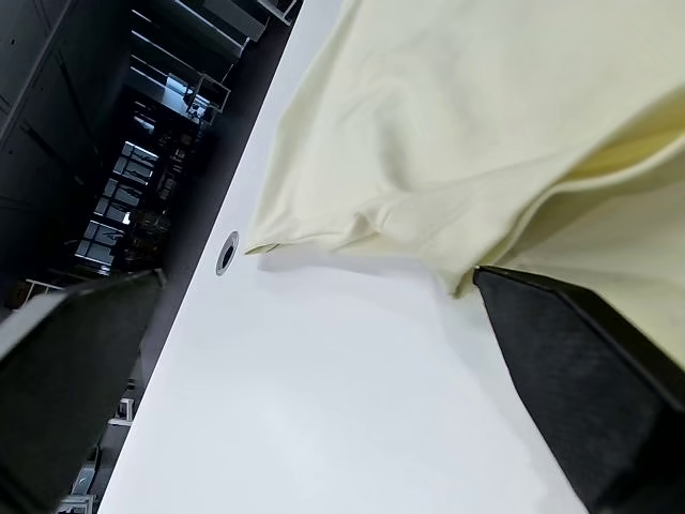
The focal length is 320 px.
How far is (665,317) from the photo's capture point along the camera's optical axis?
8.6 centimetres

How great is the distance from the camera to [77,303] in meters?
0.063

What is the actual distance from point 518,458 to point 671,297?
6.3 cm

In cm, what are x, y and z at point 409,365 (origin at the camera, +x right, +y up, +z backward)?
(2.9, -4.1, -14.0)

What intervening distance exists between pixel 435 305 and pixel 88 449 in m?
0.119

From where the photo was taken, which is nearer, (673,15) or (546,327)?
(546,327)

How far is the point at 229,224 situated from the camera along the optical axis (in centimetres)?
50.9

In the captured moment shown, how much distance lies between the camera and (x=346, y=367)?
0.171 meters

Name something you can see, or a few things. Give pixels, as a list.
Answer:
- shirt (471, 127)

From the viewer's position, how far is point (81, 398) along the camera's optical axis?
0.064 metres

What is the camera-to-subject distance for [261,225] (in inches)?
13.56

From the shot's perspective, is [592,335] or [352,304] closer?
[592,335]

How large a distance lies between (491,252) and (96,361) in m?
0.113

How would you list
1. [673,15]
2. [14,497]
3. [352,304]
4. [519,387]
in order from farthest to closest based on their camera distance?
[352,304], [673,15], [519,387], [14,497]

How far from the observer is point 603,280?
99 mm

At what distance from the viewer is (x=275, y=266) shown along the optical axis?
0.297 m

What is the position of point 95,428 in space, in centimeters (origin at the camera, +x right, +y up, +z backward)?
(-5.2, -3.3, -6.8)
